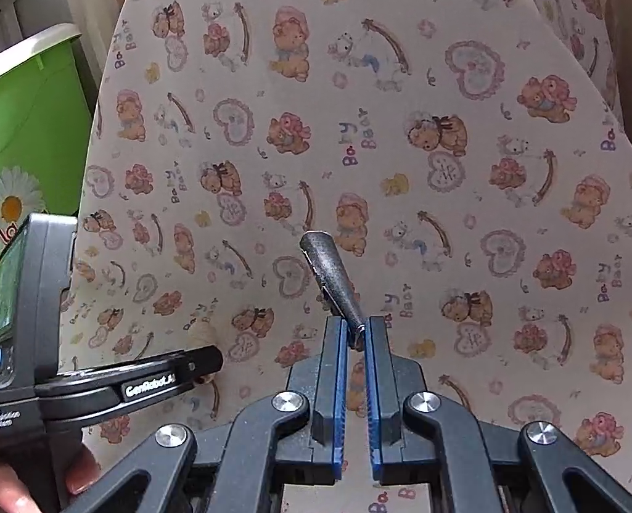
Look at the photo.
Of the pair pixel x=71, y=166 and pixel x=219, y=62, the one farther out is pixel x=71, y=166.
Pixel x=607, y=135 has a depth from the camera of 6.3 in.
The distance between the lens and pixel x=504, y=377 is 8.3 in.
